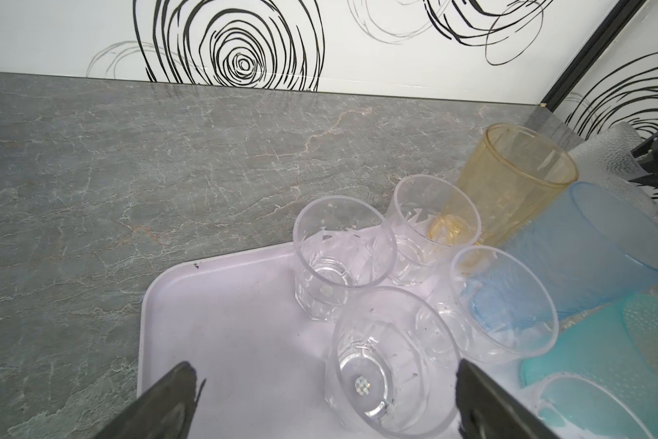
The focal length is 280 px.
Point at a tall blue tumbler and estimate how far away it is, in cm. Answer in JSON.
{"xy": [595, 249], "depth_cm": 18.7}
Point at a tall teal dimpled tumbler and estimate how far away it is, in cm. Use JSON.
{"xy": [641, 348], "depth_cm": 17.5}
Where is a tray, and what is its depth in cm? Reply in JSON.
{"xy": [226, 320], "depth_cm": 25.2}
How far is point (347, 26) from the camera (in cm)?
51.2
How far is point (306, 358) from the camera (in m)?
0.245
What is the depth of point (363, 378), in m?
0.243
